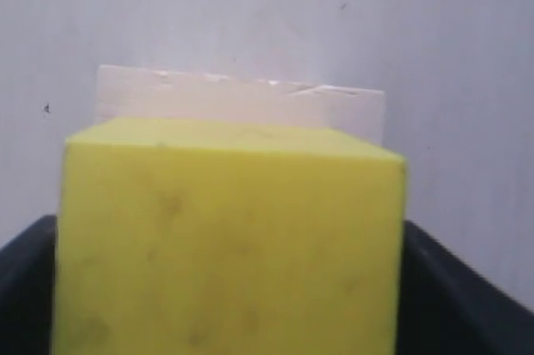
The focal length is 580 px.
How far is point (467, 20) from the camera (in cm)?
24.0
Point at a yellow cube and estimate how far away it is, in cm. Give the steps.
Location: (228, 250)
Edge pixels: (58, 265), (397, 281)
Apparent size = √((397 - 58)² + (281 - 265)²) = 339 px
Physical size ≈ 5.6 cm
Depth = focal length · physical size / apparent size = 580 · 5.6 / 339 = 9.6 cm
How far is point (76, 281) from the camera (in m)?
0.093
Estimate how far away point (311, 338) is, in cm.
9.5
